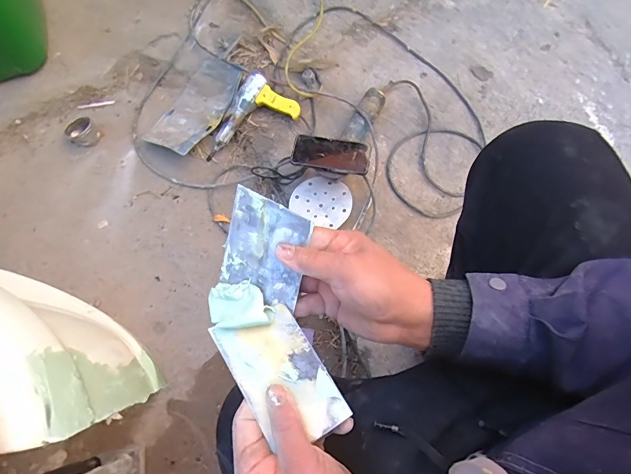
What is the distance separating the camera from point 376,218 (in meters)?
0.870

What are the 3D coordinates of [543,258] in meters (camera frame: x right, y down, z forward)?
(0.230, 0.021, 0.384)

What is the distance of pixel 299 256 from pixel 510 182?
0.227 metres

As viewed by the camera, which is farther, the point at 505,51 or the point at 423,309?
the point at 505,51

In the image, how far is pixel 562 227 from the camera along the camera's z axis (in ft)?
1.198

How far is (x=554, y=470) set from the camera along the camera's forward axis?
21.2 cm

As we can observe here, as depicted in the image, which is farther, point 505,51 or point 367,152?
point 505,51

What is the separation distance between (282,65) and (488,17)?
1.877 feet

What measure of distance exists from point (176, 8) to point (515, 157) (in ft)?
3.544

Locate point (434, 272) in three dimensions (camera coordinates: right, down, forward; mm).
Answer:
(259, 77, 830)

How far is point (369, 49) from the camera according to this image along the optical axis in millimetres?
1042

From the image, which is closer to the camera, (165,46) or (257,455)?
(257,455)

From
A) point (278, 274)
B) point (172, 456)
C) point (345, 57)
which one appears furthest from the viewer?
point (345, 57)

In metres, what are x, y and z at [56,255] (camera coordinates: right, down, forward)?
(-0.584, 0.042, 0.860)

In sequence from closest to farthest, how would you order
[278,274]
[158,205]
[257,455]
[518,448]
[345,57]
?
1. [518,448]
2. [257,455]
3. [278,274]
4. [158,205]
5. [345,57]

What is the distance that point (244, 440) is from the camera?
0.320 m

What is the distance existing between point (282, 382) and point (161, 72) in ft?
3.205

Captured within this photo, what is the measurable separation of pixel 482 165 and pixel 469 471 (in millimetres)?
303

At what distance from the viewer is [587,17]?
3.324 ft

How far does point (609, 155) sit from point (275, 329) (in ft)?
1.196

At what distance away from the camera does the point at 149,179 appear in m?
0.939

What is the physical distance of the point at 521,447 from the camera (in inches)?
9.21

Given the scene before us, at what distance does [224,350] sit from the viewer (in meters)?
0.355
